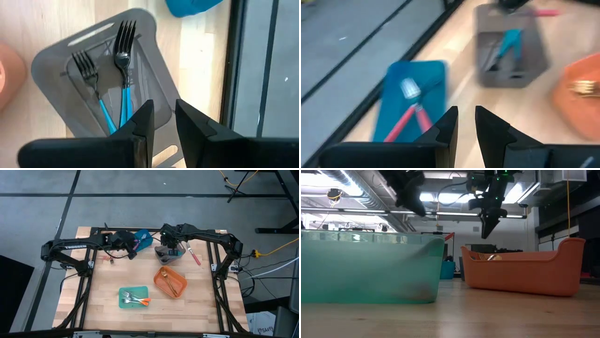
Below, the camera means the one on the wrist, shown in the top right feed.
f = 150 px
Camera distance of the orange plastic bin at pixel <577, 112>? 0.261 m
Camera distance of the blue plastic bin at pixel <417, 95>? 0.347 m
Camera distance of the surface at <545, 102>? 0.322 m
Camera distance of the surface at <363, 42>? 1.670 m
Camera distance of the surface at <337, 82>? 1.448 m
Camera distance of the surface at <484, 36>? 0.417 m
